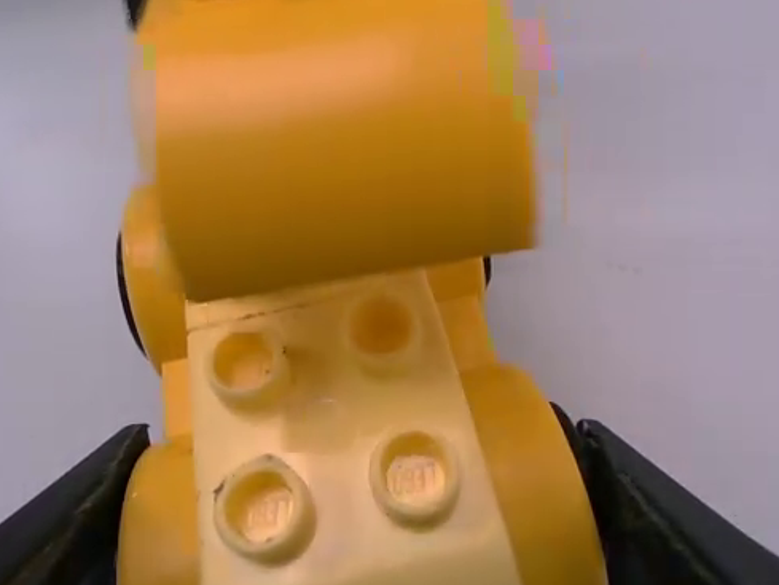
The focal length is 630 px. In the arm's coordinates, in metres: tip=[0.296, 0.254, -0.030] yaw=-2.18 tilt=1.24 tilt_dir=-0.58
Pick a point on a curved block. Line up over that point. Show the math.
Curved block: pixel (336, 145)
Going straight down, the gripper lands at: (366, 459)
Error right in the picture ≈ 0.004 m
Error up in the picture ≈ -0.001 m
Picture right, in the arm's axes = (cos(yaw), sin(yaw)) = (cos(-2.18), sin(-2.18)) = (-0.572, -0.820)
Picture up, in the arm's axes = (-sin(yaw), cos(yaw)) = (0.820, -0.572)
Move = error right × picture right + error up × picture up = 0.004 × (-0.572, -0.820) + (-0.001) × (0.820, -0.572) = (-0.003, -0.003) m
Goal = tip + move = (0.296, 0.254) + (-0.003, -0.003) = (0.293, 0.251) m
Length of the move = √((-0.003)² + (-0.003)²) = 0.004 m
Lined up to begin with (within 0.02 m)? 0.004 < 0.02, so yes
